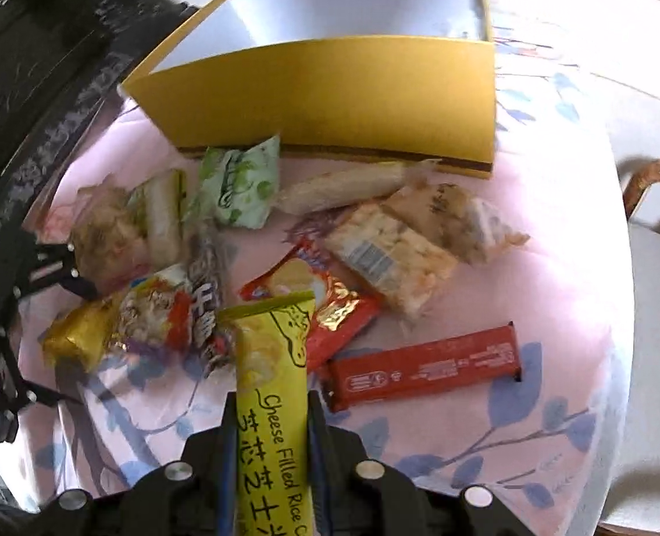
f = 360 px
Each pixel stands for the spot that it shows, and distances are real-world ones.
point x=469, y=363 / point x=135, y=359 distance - 258 mm.
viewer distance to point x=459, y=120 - 216 mm.
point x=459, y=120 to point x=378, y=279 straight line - 123 mm.
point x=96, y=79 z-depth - 461 mm.
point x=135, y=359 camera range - 264 mm.
